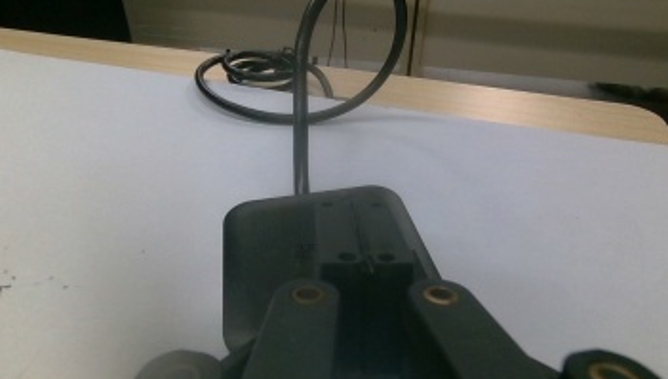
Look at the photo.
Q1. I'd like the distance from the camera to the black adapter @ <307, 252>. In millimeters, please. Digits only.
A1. 95

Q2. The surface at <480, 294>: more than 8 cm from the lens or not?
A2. Yes.

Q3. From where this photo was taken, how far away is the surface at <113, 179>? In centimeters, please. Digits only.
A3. 24.4

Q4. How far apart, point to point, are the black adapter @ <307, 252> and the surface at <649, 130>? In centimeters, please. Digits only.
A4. 34.0

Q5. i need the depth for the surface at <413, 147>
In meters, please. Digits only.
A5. 0.270

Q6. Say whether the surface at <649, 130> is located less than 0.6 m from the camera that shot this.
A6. Yes.

